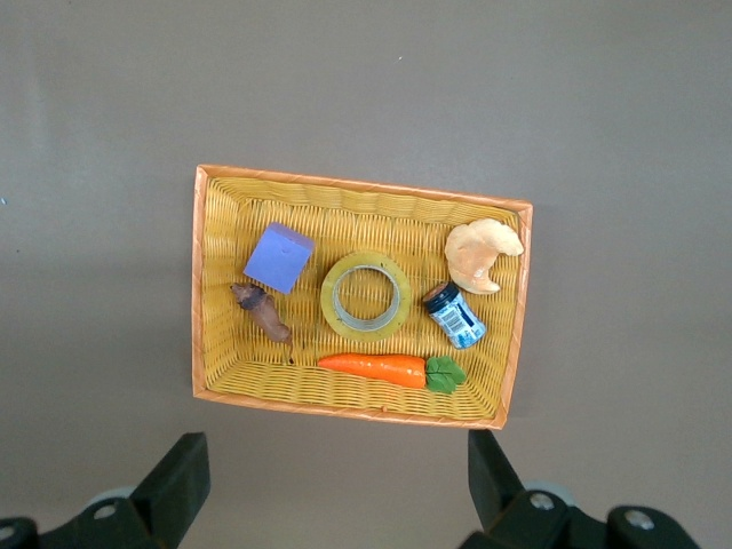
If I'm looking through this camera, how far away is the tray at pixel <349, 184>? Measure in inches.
Roughly 19.9 inches.
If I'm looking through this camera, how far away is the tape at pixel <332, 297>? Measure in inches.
Roughly 21.4 inches.
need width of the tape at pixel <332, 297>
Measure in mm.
It's about 109 millimeters across.
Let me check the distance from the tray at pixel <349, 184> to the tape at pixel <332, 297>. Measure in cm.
Straight line: 13.8 centimeters.
